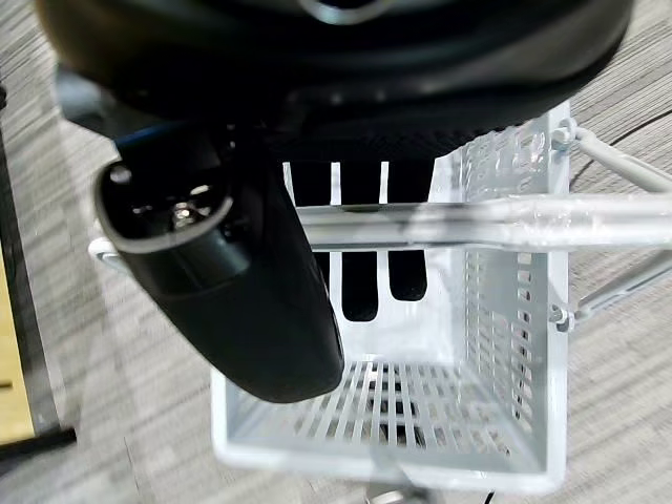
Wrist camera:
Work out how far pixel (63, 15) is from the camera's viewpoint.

about 3.9cm

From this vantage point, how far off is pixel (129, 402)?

about 74.0cm

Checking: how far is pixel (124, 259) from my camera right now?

about 5.9cm

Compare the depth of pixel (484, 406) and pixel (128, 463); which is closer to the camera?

pixel (484, 406)

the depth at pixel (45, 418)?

about 75.5cm

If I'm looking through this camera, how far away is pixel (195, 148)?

about 5.6cm

